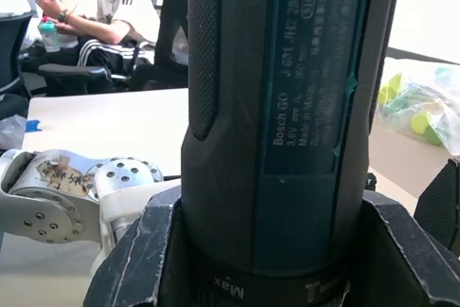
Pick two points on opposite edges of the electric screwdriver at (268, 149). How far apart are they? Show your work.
Physical span ≈ 3.4 cm
Edges: (183, 147), (367, 153)
Span in pixels = √((367 - 183)² + (153 - 147)²) = 184 px
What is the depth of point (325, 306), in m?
0.076
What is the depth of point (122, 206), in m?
0.170
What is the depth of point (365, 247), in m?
0.075
